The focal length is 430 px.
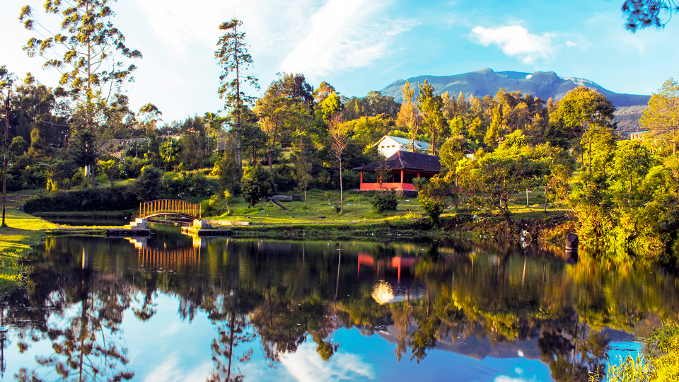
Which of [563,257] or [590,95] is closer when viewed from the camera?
[563,257]

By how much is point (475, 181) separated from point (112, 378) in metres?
24.7

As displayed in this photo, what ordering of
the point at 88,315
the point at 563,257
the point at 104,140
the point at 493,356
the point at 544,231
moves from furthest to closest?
the point at 104,140 → the point at 544,231 → the point at 563,257 → the point at 88,315 → the point at 493,356

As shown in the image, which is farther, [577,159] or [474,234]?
[577,159]

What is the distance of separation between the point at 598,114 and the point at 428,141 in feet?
115

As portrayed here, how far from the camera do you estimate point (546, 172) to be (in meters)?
29.9

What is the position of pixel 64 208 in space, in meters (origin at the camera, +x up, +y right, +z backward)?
(-1.44, -22.92, -35.97)

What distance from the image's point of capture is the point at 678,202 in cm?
1992

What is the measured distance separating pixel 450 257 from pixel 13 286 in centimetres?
1570

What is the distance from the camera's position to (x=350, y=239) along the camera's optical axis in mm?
25328

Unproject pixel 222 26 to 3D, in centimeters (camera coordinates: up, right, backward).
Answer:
(1607, -1144, -4225)

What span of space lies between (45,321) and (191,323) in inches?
111

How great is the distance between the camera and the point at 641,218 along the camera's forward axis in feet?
67.4

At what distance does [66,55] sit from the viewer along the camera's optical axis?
39.9 meters

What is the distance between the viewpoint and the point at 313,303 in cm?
1084

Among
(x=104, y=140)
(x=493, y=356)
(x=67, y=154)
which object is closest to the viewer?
(x=493, y=356)

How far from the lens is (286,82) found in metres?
66.6

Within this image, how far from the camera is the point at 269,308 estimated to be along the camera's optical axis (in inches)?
406

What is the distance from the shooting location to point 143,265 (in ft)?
51.1

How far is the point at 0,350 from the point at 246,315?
14.3 ft

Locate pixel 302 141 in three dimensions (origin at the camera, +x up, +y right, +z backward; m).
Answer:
(5.60, -4.23, -49.22)

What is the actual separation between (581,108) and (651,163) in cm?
1020

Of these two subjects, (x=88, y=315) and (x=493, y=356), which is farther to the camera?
(x=88, y=315)
